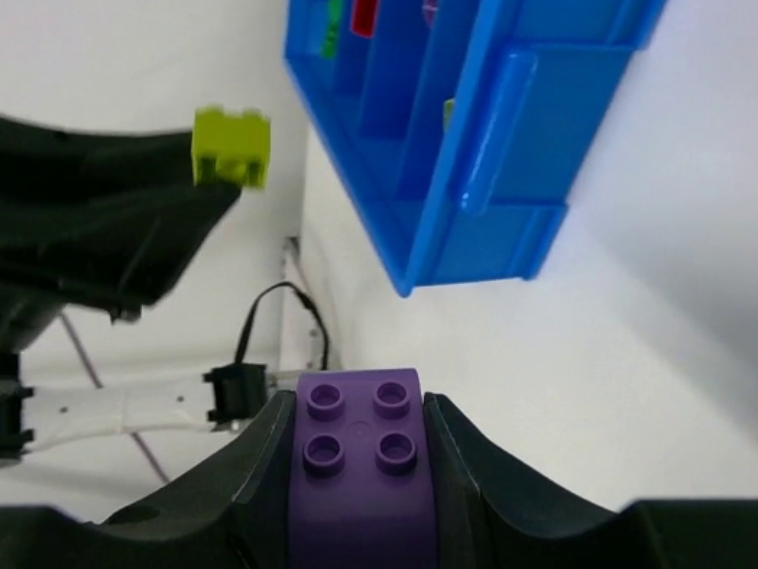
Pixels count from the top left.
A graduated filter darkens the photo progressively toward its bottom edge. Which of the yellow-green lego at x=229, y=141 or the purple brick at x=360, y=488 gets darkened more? The purple brick.
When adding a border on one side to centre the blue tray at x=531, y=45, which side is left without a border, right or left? Left.
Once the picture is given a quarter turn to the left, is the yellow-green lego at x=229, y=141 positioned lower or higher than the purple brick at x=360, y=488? Lower.
